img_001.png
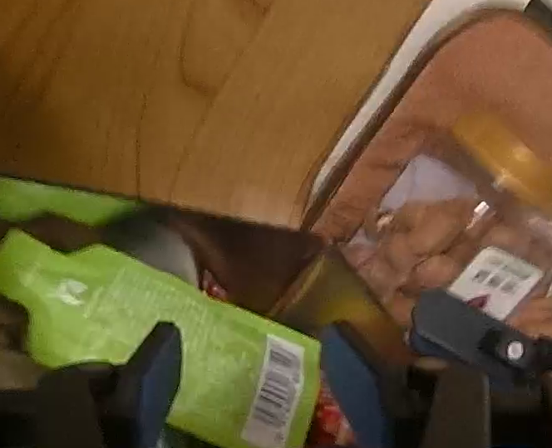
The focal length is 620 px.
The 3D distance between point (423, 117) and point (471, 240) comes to 8.8 cm.
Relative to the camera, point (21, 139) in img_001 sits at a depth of 27.6 cm.
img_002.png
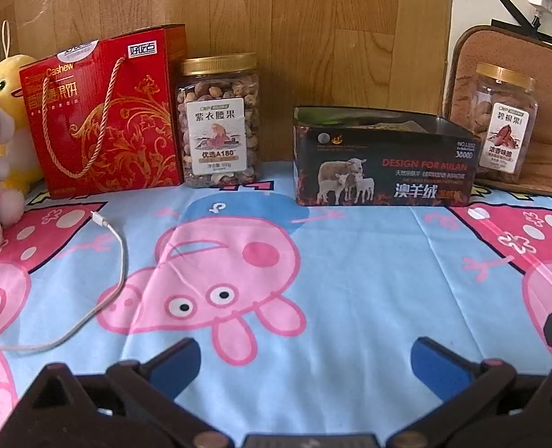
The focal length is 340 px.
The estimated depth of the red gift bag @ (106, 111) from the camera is 30.3 cm.
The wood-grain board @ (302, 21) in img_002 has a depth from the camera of 39.3 cm.
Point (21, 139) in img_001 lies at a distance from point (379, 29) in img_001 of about 19.2 cm.
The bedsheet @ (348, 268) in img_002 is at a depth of 24.6 cm.
